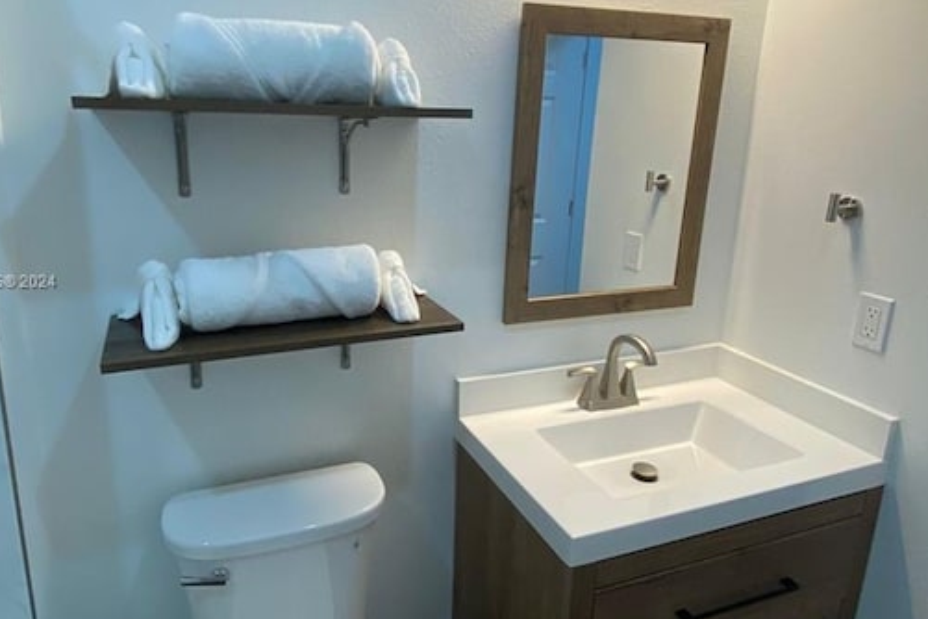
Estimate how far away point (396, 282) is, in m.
1.242
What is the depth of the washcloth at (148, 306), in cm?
110.0
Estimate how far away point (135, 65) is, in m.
1.036
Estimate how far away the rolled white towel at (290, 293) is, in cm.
115.0
